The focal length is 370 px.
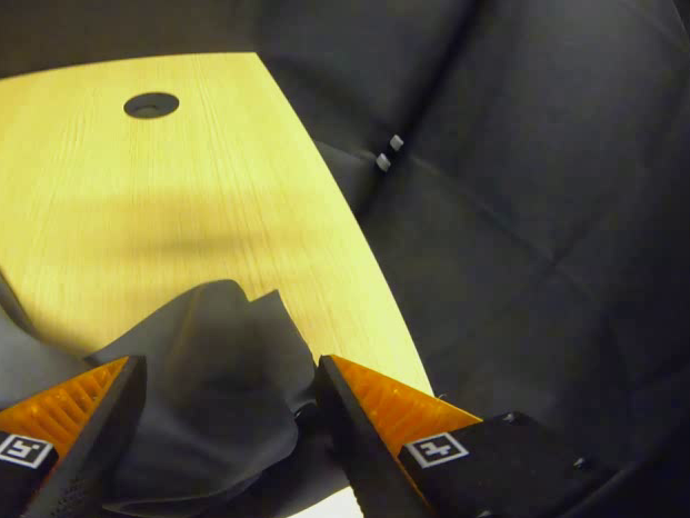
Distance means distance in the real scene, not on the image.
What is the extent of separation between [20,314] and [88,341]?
0.05 meters

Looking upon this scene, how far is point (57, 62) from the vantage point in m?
0.25

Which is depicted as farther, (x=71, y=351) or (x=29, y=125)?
(x=29, y=125)

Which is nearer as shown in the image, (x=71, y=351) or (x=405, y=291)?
(x=71, y=351)

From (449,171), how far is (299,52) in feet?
0.80

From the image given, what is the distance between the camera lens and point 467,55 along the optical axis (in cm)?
34.1

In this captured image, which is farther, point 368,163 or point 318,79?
point 368,163

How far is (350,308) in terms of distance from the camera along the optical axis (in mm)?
200

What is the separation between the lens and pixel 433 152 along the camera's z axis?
0.43 m

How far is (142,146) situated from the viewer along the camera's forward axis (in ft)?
0.74

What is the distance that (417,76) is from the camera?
1.290 ft

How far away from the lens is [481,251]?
42.4cm

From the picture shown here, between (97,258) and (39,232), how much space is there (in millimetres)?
50

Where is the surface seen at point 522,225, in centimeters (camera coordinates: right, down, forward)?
(20.9, -3.4, 37.7)

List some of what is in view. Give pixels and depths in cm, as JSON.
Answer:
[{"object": "table", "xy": [138, 181], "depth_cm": 20.6}]

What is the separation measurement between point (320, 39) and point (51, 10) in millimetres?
315

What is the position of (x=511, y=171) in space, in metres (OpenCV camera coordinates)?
(0.194, -0.098, 0.361)

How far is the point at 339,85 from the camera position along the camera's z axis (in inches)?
15.95
